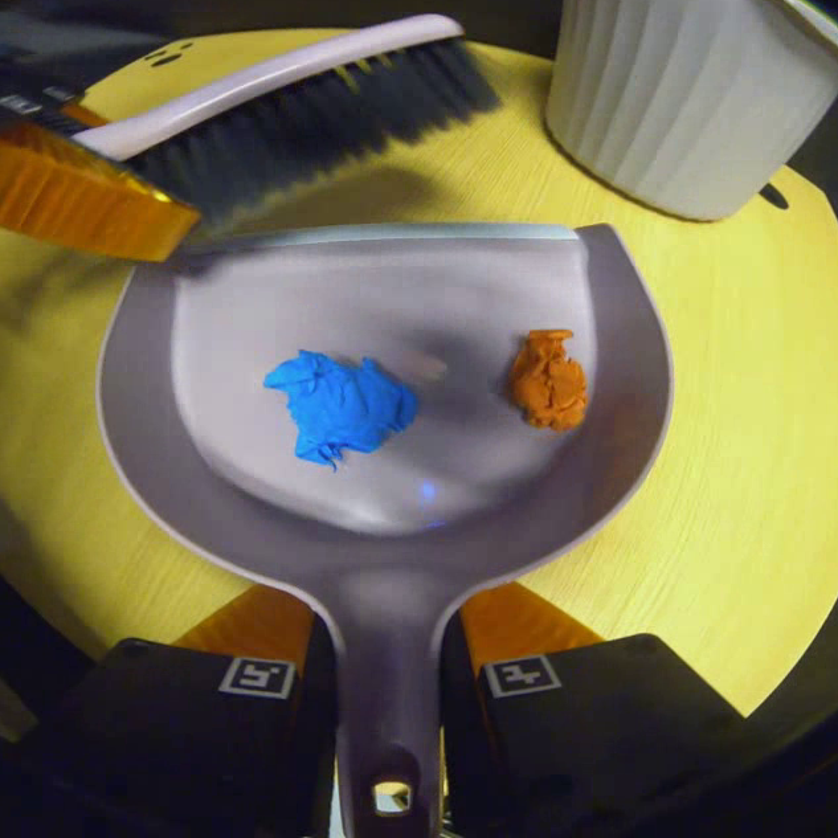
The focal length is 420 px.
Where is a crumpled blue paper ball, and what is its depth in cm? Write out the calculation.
Position in the image: (339, 404)
Endpoints: (292, 422), (391, 376)
Size in the image = √((391 - 292)² + (422 - 376)²) = 109 px
True size ≈ 4.4 cm
Distance from the camera = focal length · true size / size in the image = 420 · 4.4 / 109 = 17.0 cm
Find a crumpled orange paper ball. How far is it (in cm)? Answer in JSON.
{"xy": [550, 380], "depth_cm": 15.5}
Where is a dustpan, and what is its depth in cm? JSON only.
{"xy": [381, 322], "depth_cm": 17.3}
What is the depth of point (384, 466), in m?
0.159
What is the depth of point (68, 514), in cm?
15.9
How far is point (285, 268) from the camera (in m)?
0.177
